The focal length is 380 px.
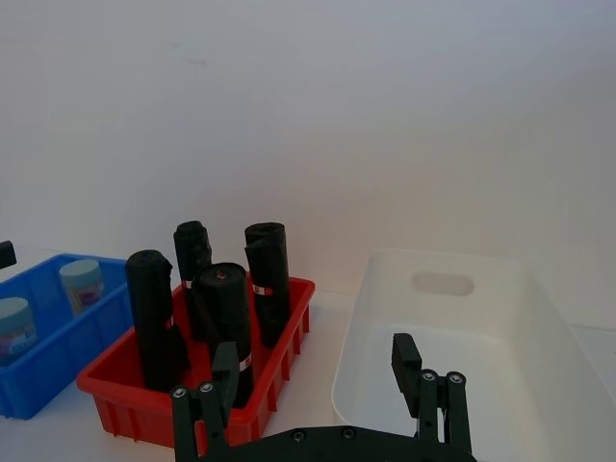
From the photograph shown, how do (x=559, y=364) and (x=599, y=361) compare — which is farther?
(x=599, y=361)

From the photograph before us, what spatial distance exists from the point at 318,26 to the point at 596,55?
31.9 cm

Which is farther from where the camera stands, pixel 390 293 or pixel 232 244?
pixel 232 244

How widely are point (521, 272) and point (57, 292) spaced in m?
0.663

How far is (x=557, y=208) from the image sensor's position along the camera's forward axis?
0.480 m

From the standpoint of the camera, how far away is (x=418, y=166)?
0.512 m

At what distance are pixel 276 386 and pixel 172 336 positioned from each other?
12.3cm

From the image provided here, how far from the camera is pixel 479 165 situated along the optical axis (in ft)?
1.603

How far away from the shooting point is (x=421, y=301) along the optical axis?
0.510 m

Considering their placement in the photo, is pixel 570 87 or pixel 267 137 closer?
pixel 570 87

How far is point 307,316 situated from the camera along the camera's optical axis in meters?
0.504

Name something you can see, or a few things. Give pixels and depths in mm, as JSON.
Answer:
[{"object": "cotton swabs", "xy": [80, 283], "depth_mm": 512}]

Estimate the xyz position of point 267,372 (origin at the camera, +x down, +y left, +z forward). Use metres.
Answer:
(0.133, 0.037, 0.356)

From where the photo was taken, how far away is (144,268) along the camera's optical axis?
356mm

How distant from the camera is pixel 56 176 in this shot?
694mm

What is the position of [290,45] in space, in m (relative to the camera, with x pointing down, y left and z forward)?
(-0.247, 0.022, 0.502)

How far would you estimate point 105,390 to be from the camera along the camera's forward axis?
33.6 centimetres

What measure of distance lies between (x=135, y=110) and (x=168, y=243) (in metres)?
0.230
